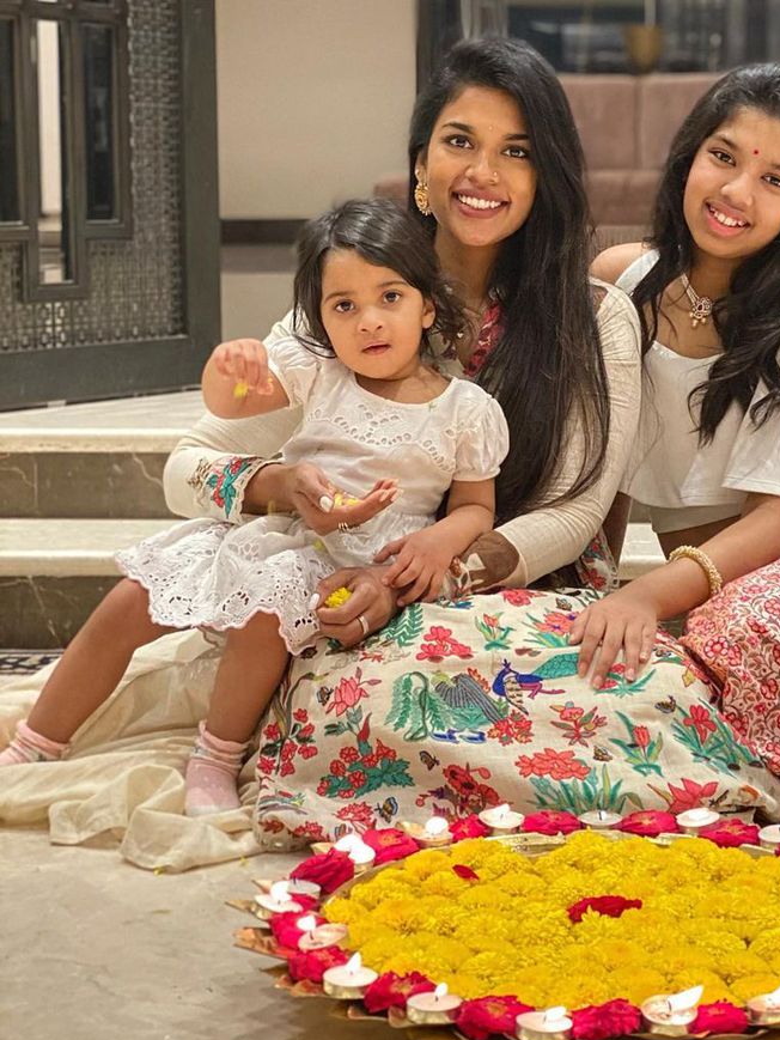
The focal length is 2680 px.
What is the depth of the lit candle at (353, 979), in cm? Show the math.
Edges: (325, 993), (361, 958)
Real size: about 3.7 cm
Size in pixels = sqrt((361 - 325)^2 + (993 - 958)^2) = 50 px
Depth = focal length * real size / size in pixels = 2680 * 3.7 / 50 = 198.3 cm
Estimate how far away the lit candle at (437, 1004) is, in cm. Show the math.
Edges: (406, 1003), (462, 1003)
Real size: about 4.0 cm
Size in pixels = 462 - 406 = 56 px
Depth = focal length * real size / size in pixels = 2680 * 4.0 / 56 = 191.4 cm
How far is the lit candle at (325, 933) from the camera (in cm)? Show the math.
Edges: (301, 936), (347, 935)
Real size: about 3.5 cm
Size in pixels = sqrt((347 - 301)^2 + (936 - 935)^2) = 46 px
Depth = focal length * real size / size in pixels = 2680 * 3.5 / 46 = 203.9 cm
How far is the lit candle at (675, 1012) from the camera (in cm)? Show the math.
Edges: (640, 1008), (698, 1008)
Real size: about 4.2 cm
Size in pixels = 698 - 640 = 58 px
Depth = focal length * real size / size in pixels = 2680 * 4.2 / 58 = 194.1 cm
